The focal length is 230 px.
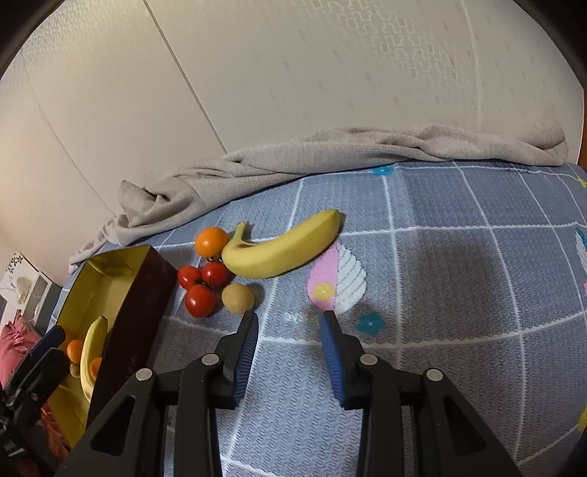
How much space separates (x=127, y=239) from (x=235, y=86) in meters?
0.324

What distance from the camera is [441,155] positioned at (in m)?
0.214

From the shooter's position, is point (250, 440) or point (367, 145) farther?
point (367, 145)

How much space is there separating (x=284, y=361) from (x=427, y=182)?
0.235 meters

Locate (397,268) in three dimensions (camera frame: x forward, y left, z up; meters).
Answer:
(0.167, -0.088, -0.011)

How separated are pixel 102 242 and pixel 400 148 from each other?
67.8 cm

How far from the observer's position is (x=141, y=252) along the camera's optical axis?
0.243 meters

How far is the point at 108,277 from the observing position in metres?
0.329

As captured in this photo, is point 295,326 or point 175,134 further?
point 175,134

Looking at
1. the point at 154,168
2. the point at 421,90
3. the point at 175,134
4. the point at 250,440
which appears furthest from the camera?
the point at 154,168

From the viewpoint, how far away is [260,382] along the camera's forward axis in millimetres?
146

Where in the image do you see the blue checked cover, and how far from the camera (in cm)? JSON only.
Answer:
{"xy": [459, 257], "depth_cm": 15.0}

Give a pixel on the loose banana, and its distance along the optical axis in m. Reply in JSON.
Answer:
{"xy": [283, 248], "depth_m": 0.186}

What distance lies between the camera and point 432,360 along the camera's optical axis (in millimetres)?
115

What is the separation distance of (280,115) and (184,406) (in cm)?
31.6

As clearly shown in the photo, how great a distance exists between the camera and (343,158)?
0.245 meters

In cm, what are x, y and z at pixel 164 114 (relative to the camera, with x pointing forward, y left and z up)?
(26.3, 19.6, 22.3)

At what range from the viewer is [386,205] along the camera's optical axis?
21.3 centimetres

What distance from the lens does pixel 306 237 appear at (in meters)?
0.187
